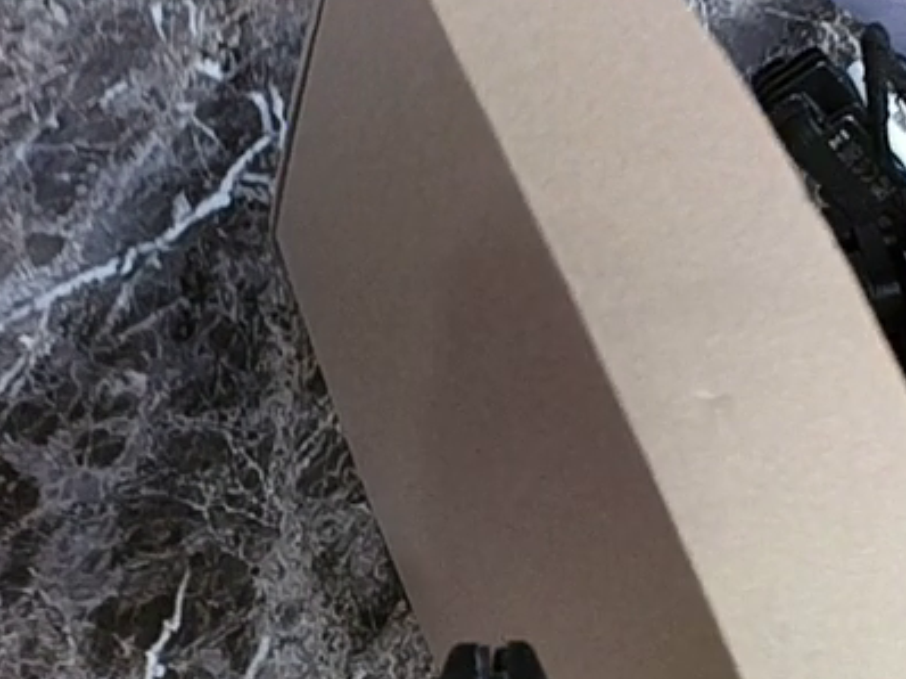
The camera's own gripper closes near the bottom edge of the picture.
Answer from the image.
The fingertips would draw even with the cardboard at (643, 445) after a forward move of 3.2 cm.
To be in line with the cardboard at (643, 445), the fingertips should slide 2.2 cm to the right.
